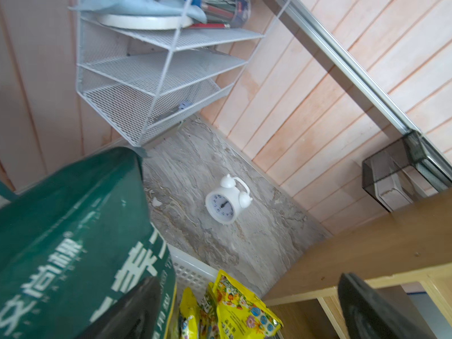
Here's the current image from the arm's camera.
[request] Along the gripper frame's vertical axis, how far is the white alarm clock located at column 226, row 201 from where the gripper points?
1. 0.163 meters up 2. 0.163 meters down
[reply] 2
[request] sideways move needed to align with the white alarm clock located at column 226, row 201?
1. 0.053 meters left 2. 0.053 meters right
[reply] 1
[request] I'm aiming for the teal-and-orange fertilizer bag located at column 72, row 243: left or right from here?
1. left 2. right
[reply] 1
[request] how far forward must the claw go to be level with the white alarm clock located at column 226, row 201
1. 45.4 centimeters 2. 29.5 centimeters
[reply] 2
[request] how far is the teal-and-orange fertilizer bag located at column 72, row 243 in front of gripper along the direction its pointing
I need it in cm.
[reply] 1.4 centimeters
